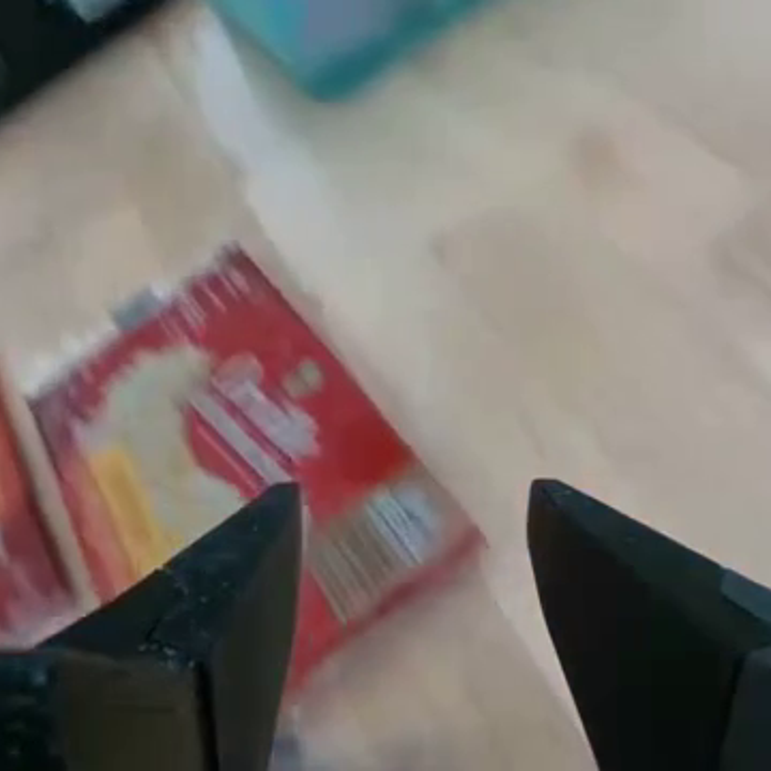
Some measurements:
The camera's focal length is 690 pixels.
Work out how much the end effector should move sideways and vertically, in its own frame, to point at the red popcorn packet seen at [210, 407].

left by 5.7 cm and down by 3.4 cm

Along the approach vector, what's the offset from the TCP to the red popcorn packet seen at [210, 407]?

12.4 cm

